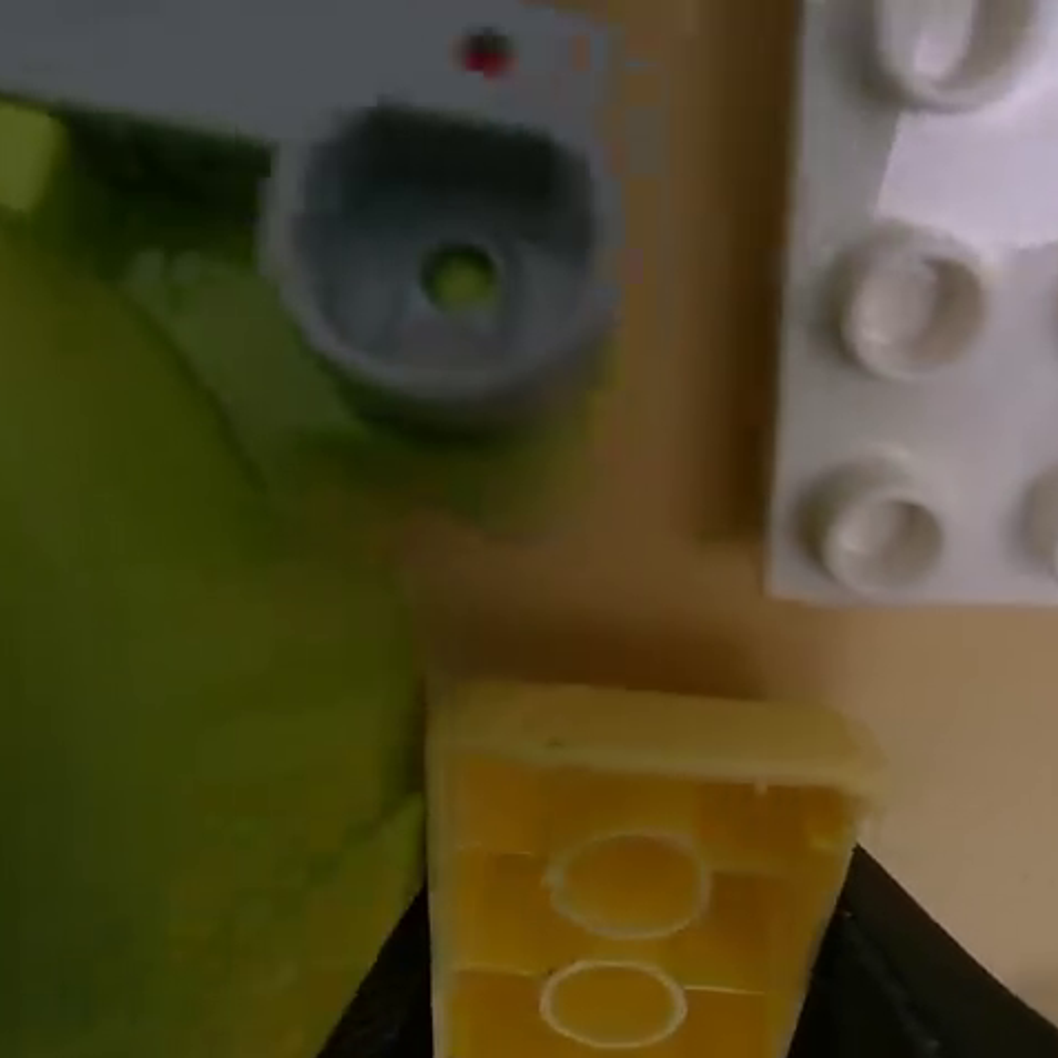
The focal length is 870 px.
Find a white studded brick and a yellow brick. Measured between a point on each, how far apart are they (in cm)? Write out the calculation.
White studded brick: pixel (1012, 333), depth ≈ 5.8 cm
Yellow brick: pixel (628, 886), depth ≈ 6.7 cm
Gap across the image ≈ 4.8 cm
Depth gap = 6.7 − 5.8 = 0.9 cm
Straight-line distance = √(gap across the image² + depth gap²) = √(4.8² + 0.9²) = 4.9 cm
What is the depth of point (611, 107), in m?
0.062
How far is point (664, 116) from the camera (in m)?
0.063
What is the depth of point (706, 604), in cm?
8.2
